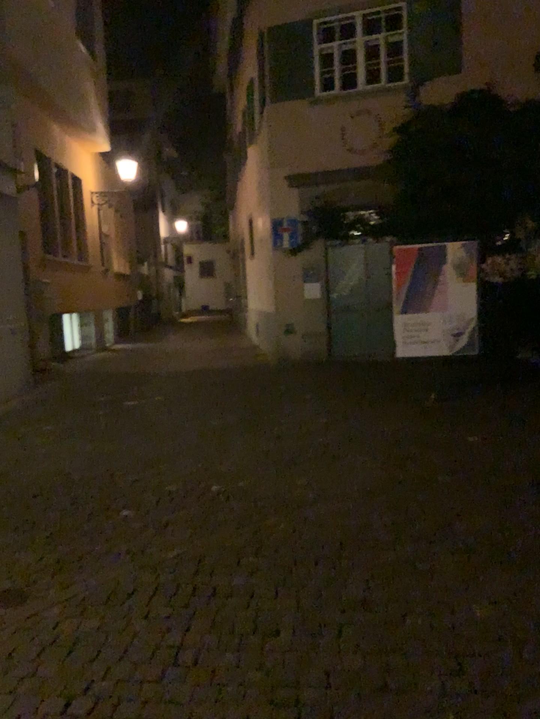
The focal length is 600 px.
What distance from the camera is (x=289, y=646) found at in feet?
8.34

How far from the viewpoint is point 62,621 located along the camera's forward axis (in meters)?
2.73

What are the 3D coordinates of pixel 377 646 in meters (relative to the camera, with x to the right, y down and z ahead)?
(0.46, 1.25, 2.55)

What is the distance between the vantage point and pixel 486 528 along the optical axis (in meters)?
3.76

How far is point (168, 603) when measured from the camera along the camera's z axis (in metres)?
2.86

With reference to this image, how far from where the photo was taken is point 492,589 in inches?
119

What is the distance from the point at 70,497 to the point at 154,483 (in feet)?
2.03

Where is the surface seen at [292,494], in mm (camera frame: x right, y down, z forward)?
(171, 1028, 4344)

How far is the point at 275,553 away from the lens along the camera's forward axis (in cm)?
340

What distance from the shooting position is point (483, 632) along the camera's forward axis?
2662 mm

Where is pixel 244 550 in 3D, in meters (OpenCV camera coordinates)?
(-0.14, 1.13, 3.43)

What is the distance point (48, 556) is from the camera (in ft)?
11.0

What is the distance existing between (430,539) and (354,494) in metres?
0.83

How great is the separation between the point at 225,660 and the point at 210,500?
5.94 feet

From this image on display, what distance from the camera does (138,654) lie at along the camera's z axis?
2482mm
